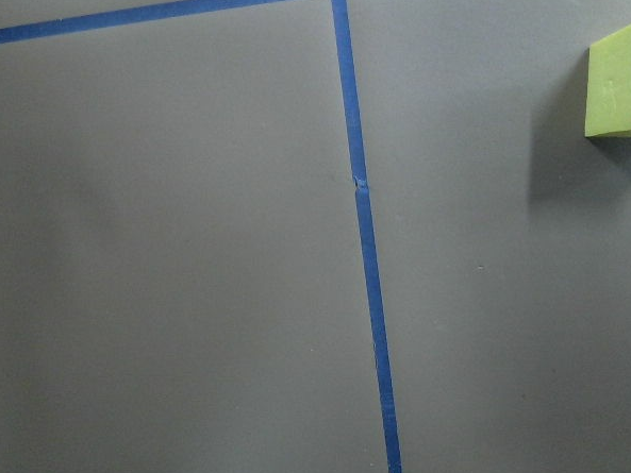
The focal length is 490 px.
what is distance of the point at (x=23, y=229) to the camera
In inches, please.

14.0 in.

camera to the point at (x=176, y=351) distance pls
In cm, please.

36.5 cm.

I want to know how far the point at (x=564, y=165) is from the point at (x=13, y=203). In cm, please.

38.8 cm.

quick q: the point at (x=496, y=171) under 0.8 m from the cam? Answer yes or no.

Yes.

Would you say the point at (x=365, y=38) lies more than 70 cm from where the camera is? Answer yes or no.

No.

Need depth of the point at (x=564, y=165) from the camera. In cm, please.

33.9 cm.

